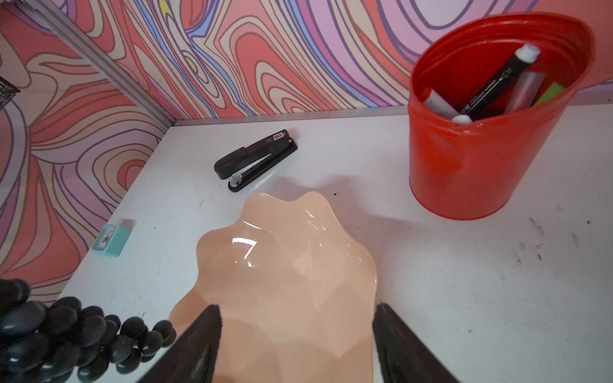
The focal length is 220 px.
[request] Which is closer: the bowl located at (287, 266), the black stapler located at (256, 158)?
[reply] Looks like the bowl.
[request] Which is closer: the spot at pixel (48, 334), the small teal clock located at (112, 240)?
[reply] Looks like the spot at pixel (48, 334).
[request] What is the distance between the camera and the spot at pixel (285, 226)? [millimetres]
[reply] Somewhere near 314 millimetres.
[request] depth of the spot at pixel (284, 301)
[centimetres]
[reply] 29 centimetres, roughly.
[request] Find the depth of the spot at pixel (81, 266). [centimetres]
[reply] I'd estimate 51 centimetres.
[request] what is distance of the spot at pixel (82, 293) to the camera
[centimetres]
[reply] Looks like 46 centimetres.
